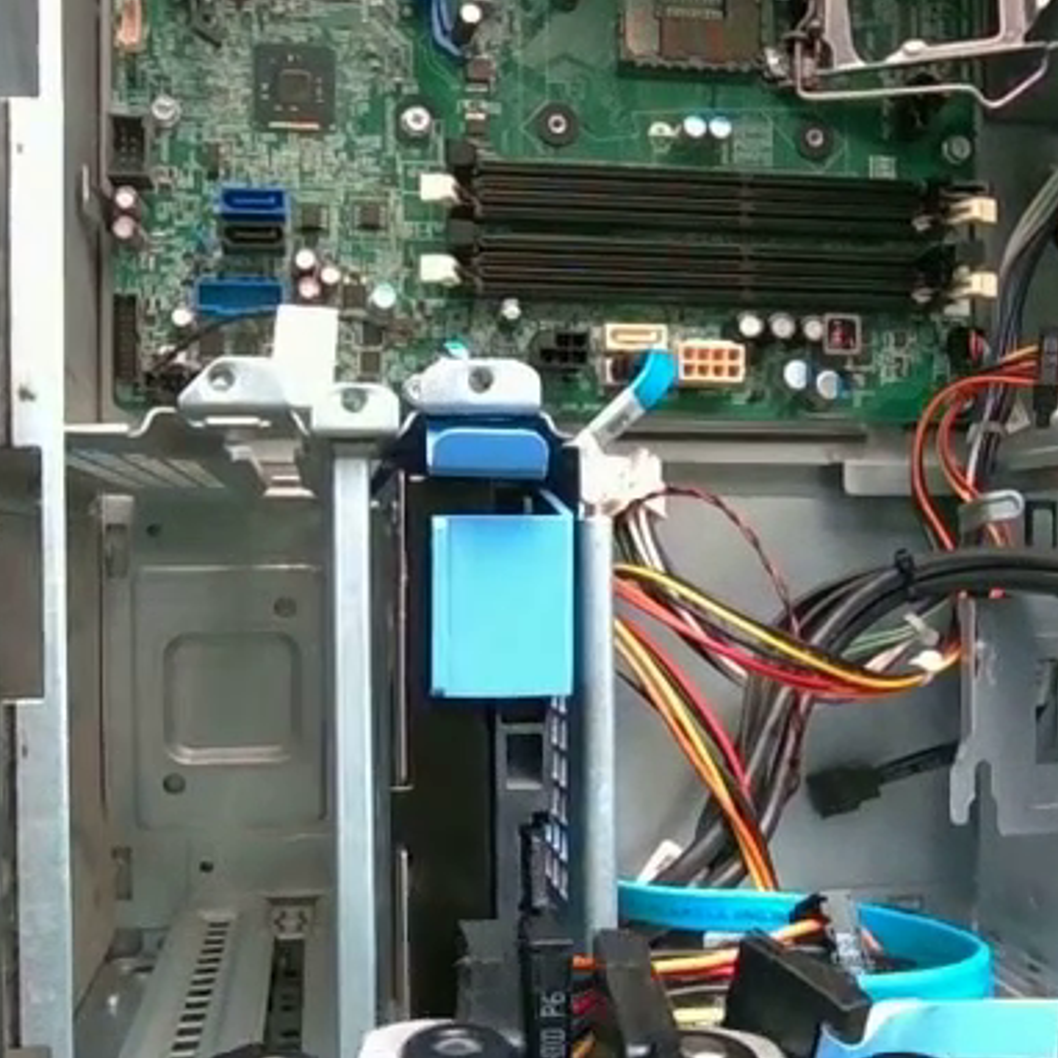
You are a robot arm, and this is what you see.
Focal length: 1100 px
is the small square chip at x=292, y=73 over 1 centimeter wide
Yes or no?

yes

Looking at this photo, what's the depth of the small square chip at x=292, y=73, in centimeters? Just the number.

28.9

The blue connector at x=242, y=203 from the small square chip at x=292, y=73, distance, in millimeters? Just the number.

39

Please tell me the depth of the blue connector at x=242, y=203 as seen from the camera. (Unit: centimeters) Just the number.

28.4

